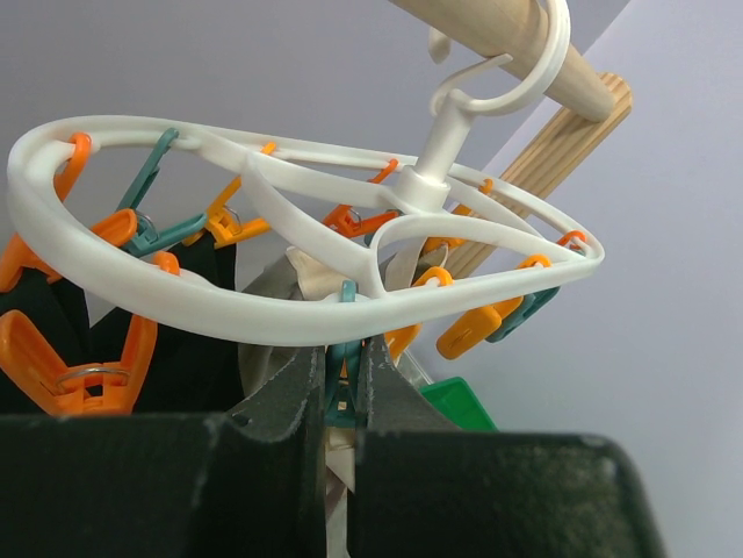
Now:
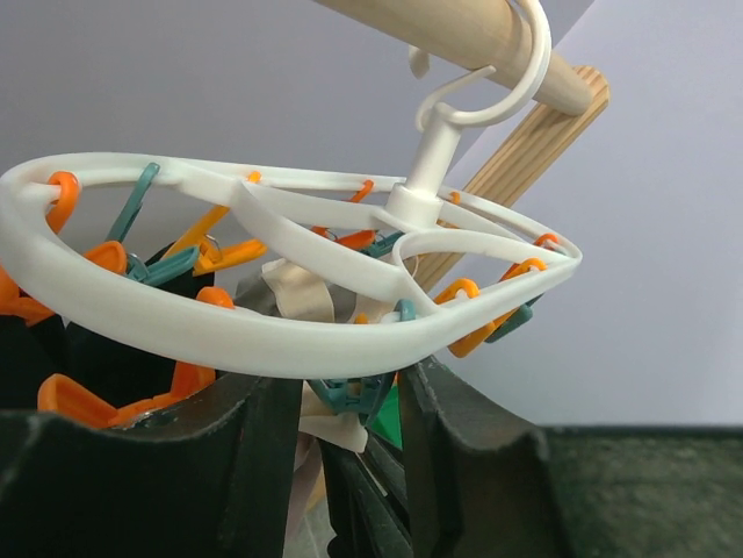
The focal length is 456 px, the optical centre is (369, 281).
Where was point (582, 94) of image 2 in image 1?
[603, 98]
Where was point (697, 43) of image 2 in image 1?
[726, 57]
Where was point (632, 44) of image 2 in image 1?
[658, 58]
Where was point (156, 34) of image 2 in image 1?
[188, 38]
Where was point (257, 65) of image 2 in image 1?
[283, 71]
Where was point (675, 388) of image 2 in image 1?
[702, 410]
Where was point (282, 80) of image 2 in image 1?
[307, 86]
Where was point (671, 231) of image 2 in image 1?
[698, 247]
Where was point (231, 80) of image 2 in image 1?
[258, 85]
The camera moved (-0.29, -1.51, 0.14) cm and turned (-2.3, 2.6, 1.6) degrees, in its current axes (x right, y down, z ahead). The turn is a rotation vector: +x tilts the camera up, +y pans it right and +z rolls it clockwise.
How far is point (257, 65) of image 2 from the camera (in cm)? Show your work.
In image 1: (283, 71)
Lens distortion: small
With the camera's turn undone = (283, 71) rotated by (2.3, -2.6, -1.6) degrees = (253, 49)
Shift in y = 49 − 65 = -16 px
Pixels from centre = 49 − 281 = -232 px
Depth = (focal length × move down − pixels from centre × move ahead) ÷ shift = (456 × (-1.51) − (-232) × 0.14) ÷ (-16) = (-688.56 − (-32.48)) ÷ (-16) = -656.08 ÷ (-16) = 41.0 cm
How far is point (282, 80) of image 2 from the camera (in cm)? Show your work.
In image 1: (307, 86)
Lens distortion: small
With the camera's turn undone = (307, 86) rotated by (2.3, -2.6, -1.6) degrees = (279, 65)
Shift in y = 65 − 80 = -15 px
Pixels from centre = 65 − 281 = -216 px
Depth = (focal length × move down − pixels from centre × move ahead) ÷ shift = (456 × (-1.51) − (-216) × 0.14) ÷ (-15) = (-688.56 − (-30.24)) ÷ (-15) = -658.32 ÷ (-15) = 43.9 cm
